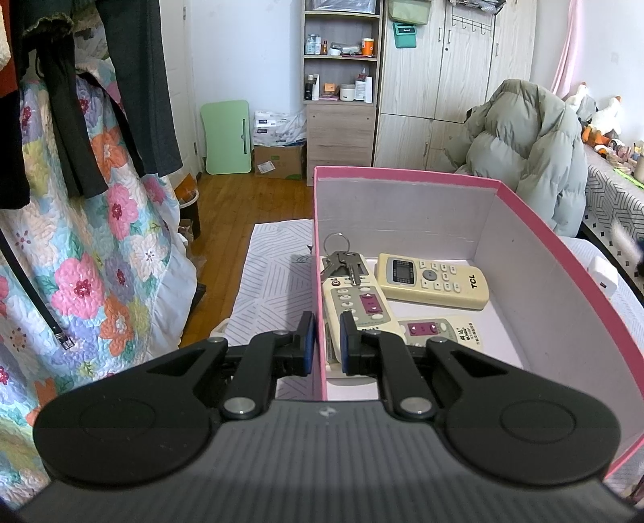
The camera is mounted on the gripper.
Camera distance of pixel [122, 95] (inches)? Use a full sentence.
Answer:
The camera sees pixel [122, 95] at a depth of 23.0 inches.
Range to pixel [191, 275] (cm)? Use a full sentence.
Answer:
From the lens, pixel [191, 275] is about 108.3 centimeters away.
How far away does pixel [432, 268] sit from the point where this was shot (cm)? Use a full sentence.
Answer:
In camera coordinates, pixel [432, 268] has a depth of 31.1 centimeters.
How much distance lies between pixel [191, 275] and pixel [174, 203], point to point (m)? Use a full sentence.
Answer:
The segment joining pixel [191, 275] and pixel [174, 203] has a length of 0.289 meters.
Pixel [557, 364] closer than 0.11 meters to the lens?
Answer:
No
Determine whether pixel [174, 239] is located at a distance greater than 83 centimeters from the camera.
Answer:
Yes
